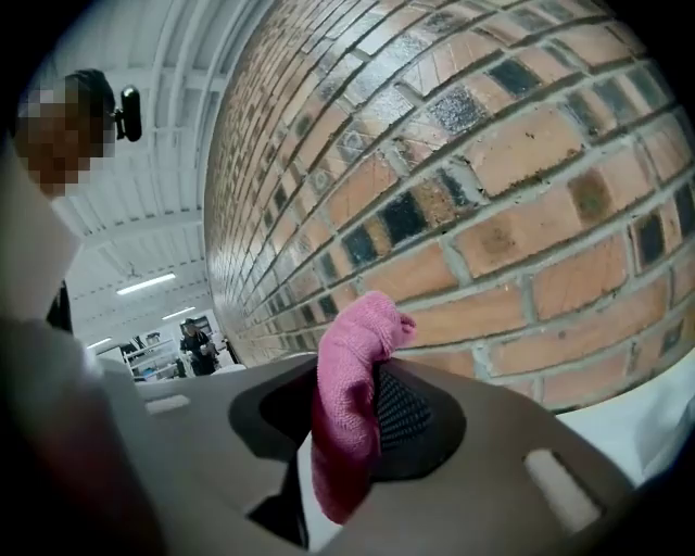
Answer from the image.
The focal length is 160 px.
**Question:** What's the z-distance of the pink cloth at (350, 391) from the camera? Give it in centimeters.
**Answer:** 8.1 centimeters

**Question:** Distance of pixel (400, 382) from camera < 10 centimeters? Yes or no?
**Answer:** yes

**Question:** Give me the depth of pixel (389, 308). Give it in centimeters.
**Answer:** 9.5 centimeters

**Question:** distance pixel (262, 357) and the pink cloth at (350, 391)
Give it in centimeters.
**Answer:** 104.4 centimeters

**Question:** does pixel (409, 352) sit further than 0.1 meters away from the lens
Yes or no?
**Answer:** yes

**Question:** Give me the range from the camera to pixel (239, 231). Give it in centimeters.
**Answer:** 54.0 centimeters

